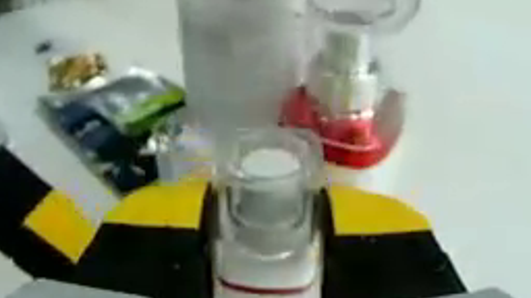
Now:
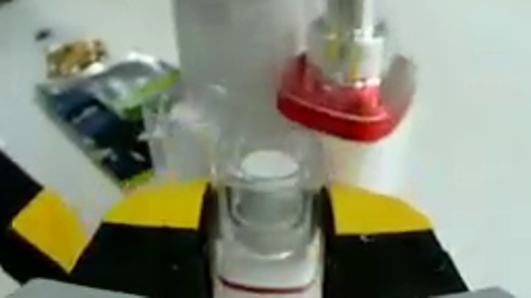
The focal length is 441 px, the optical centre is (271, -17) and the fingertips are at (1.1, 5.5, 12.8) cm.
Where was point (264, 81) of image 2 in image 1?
[265, 109]
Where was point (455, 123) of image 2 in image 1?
[447, 145]
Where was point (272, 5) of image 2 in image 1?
[274, 38]
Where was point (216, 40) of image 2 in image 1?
[219, 69]
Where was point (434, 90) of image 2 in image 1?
[426, 112]
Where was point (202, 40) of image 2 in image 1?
[206, 68]
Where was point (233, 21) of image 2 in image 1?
[235, 53]
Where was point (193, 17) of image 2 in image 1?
[199, 47]
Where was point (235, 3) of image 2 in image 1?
[237, 36]
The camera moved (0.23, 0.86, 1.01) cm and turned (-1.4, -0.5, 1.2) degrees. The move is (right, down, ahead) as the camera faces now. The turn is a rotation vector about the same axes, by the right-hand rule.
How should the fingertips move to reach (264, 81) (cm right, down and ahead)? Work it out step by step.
Match in image 1: (265, 109)
Lens distortion: too large to triangulate
Estimated depth ≈ 14.2 cm
Right of the camera = (x − centre x) × depth / focal length = (264 − 271) × 14.2 / 441 = -0.2 cm
Down from the camera = (y − centre y) × depth / focal length = (81 − (-17)) × 14.2 / 441 = 3.2 cm
From the fingertips = (right, down, depth) − fingertips = (-0.2, 3.2, 14.2) − (1.1, 5.5, 12.8) = (-1.3, -2.3, 1.4) cm
Between the fingers? no
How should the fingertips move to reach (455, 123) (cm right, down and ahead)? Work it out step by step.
Match in image 1: (447, 145)
Lens distortion: too large to triangulate
Estimated depth ≈ 29.9 cm
Right of the camera ≈ 13.8 cm
Down from the camera ≈ 10.6 cm
From the fingertips = (right, down, depth) − fingertips = (13.8, 10.6, 29.9) − (1.1, 5.5, 12.8) = (12.7, 5.1, 17.1) cm
Between the fingers? no
